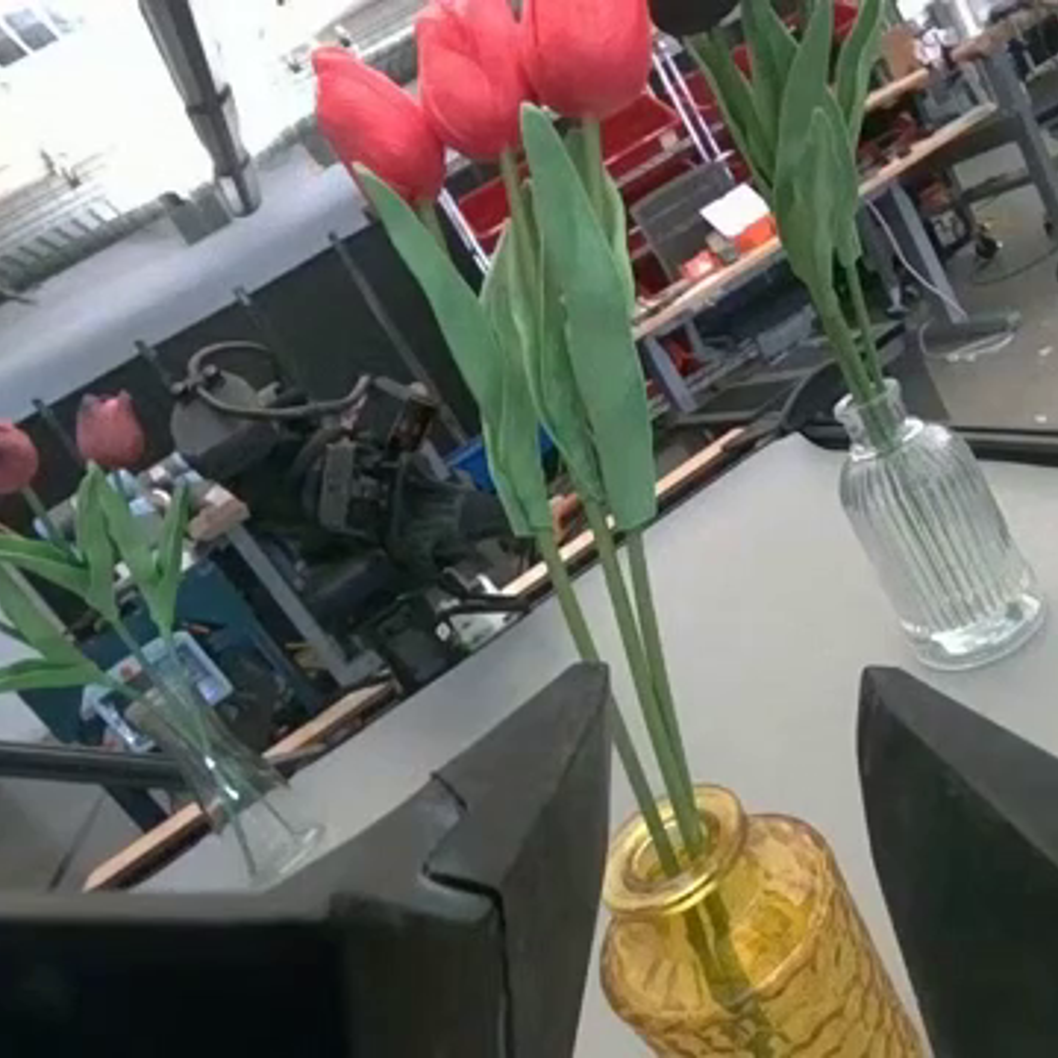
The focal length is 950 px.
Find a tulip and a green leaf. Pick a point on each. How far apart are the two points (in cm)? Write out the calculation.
Tulip: pixel (374, 127), depth ≈ 25.9 cm
Green leaf: pixel (592, 289), depth ≈ 23.3 cm
Offset across the image ≈ 8.0 cm
Depth offset = 25.9 - 23.3 = 2.6 cm
Straight-line distance = √(offset across the image² + depth offset²) = √(8.0² + 2.6²) = 8.4 cm
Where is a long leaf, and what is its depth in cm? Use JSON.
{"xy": [36, 556], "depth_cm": 49.4}
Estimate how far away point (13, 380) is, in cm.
455.2
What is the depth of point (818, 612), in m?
0.534
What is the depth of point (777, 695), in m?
0.479
